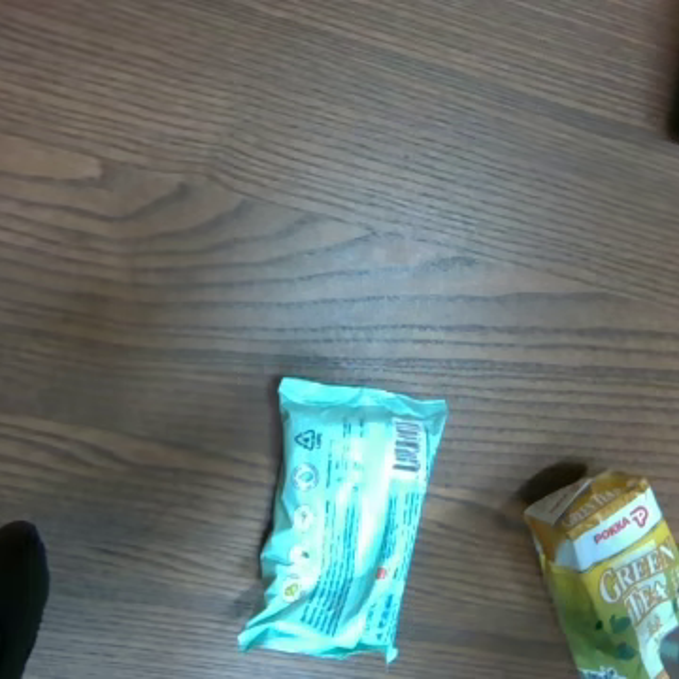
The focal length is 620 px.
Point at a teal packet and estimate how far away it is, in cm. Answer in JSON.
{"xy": [361, 432], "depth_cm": 28.7}
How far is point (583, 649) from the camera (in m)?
0.298
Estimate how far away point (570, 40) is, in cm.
32.4
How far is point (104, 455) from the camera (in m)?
0.287
